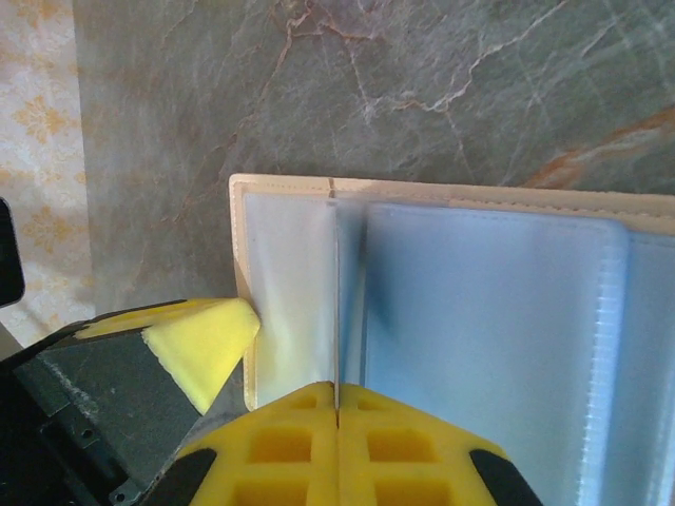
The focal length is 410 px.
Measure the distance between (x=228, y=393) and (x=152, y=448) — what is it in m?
0.07

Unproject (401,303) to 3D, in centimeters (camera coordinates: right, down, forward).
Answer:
(1.5, 1.4, 10.7)

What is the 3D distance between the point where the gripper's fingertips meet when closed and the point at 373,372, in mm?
26

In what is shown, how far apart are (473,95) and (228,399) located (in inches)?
7.19

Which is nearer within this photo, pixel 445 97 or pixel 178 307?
pixel 445 97

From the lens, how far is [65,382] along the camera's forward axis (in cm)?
13.3

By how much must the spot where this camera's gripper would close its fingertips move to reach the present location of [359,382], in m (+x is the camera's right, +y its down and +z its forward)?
(0.005, 0.004, 0.029)

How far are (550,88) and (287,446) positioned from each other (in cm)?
8.4

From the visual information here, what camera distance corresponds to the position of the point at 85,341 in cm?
13.4

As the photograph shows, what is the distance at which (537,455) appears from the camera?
0.272ft

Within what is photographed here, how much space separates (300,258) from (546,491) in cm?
9.1

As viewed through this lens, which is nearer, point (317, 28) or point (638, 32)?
point (638, 32)

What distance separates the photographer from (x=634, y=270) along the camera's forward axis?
6.9 cm

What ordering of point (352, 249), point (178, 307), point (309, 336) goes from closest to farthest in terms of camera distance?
point (352, 249) < point (309, 336) < point (178, 307)

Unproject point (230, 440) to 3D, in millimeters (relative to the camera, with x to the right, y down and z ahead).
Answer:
(-18, 31, 67)

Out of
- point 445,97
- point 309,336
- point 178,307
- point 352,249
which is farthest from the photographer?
point 178,307

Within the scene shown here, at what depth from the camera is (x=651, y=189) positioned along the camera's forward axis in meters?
0.07

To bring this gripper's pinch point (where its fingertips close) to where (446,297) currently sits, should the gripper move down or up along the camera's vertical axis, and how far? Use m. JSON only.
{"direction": "up", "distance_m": 0.024}

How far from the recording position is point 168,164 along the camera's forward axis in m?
0.25

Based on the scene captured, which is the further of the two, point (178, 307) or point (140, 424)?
point (178, 307)

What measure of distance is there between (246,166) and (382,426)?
13.3 centimetres

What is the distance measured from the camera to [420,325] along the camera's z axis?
10.3 cm

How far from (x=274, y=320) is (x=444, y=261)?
0.264 feet

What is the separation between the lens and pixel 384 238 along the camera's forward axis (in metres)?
0.11

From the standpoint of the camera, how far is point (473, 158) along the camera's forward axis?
0.308 ft

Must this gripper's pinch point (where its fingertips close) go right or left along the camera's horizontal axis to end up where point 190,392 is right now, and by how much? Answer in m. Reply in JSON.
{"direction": "left", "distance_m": 0.051}

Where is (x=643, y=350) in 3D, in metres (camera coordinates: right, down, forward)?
(0.051, 0.017, 0.068)
